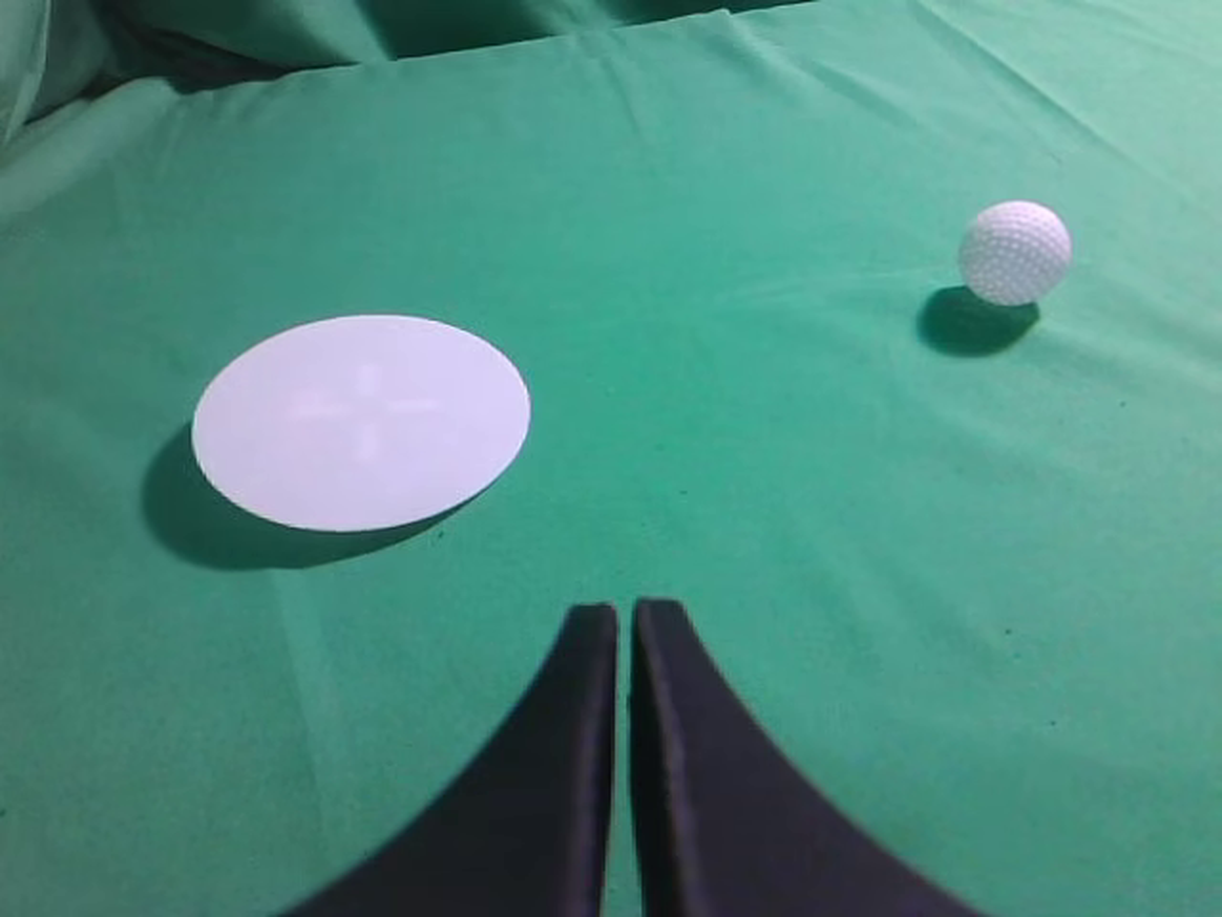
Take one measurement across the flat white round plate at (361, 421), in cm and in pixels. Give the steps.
Actual size: about 11.9 cm
Opposite edges: (193, 423), (529, 423)
Size in pixels = 529 - 193 = 336 px
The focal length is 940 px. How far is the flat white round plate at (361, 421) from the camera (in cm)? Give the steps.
Depth = focal length * actual size / size in pixels = 940 * 11.9 / 336 = 33.3 cm
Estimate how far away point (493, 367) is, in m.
0.364
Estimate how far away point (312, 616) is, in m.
0.284
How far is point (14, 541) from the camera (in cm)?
31.7
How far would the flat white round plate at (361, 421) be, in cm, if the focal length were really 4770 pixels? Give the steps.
Depth = focal length * actual size / size in pixels = 4770 * 11.9 / 336 = 168.9 cm
